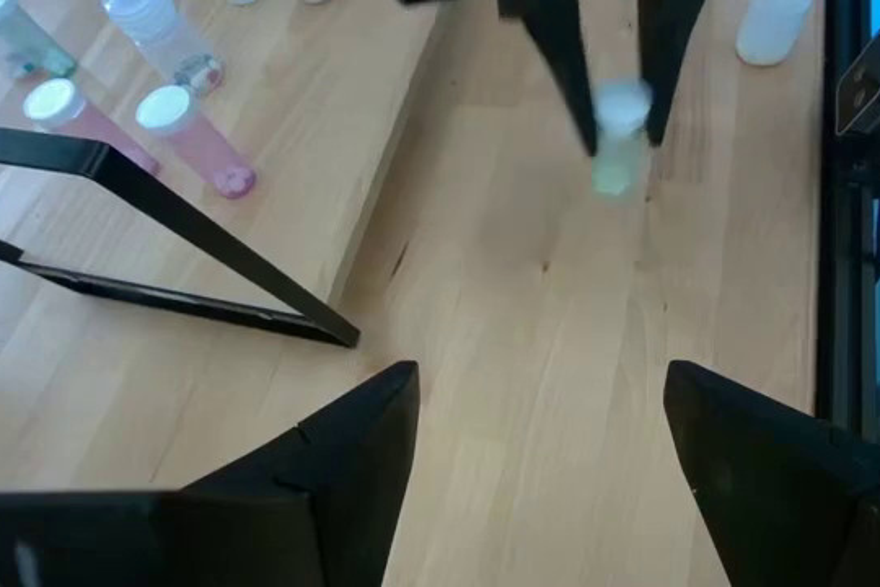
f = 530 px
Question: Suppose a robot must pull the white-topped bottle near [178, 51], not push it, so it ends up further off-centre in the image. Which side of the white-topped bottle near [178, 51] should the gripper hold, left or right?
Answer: Left.

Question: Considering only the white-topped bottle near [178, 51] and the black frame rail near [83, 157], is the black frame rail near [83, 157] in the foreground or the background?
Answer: The foreground.

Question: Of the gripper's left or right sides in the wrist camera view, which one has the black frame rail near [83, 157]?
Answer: Left.

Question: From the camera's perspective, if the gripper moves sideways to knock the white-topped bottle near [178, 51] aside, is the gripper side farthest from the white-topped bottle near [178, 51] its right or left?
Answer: Right.

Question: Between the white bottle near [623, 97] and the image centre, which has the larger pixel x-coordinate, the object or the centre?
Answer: The object.

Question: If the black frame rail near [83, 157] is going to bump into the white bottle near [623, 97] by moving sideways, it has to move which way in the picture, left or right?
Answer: Right.

